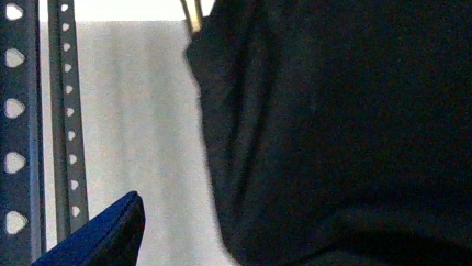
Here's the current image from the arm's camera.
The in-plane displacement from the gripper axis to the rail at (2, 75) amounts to 0.252 m to the left and 0.087 m down.
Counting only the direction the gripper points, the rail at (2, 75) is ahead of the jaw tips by 0.278 m.
